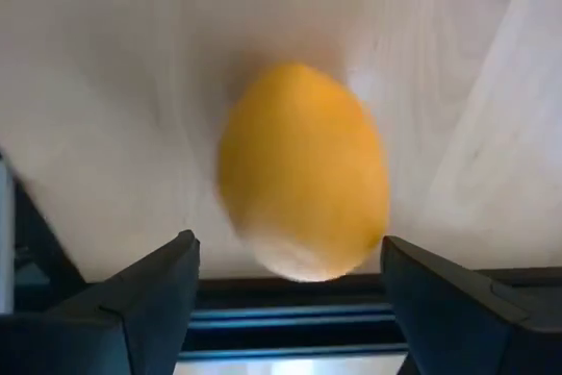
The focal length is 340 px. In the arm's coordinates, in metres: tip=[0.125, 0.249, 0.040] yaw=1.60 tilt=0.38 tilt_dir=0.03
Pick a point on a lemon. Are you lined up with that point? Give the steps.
Lemon: pixel (304, 172)
Spot straight below the gripper: (297, 246)
Gap right in the image ≈ 0.000 m
Gap up in the image ≈ 0.029 m
Image right, in the arm's axes = (cos(yaw), sin(yaw)) = (cos(1.60), sin(1.60)) = (-0.029, 1.000)
Image up, in the arm's axes = (-sin(yaw), cos(yaw)) = (-1.000, -0.029)
Move = gap right × image right + gap up × image up = 0.000 × (-0.029, 1.000) + 0.029 × (-1.000, -0.029) = (-0.029, -0.001) m
Target = tip + move = (0.125, 0.249) + (-0.029, -0.001) = (0.096, 0.248) m
Length of the move = √((-0.029)² + (-0.001)²) = 0.029 m
Lined up (within 0.02 m)? 0.029 ≥ 0.02, so no
